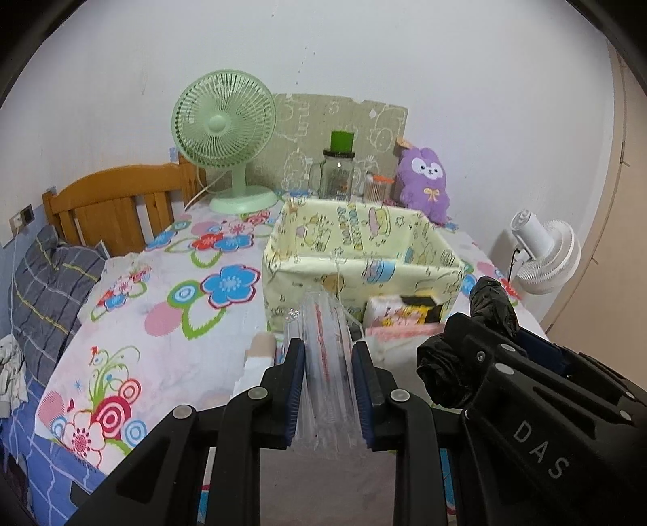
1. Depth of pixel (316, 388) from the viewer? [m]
0.115
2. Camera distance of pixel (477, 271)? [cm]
41.0
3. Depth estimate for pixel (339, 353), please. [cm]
11.8
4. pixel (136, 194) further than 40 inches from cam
no
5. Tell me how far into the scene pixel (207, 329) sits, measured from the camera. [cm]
26.1
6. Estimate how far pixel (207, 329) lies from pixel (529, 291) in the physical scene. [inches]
34.9
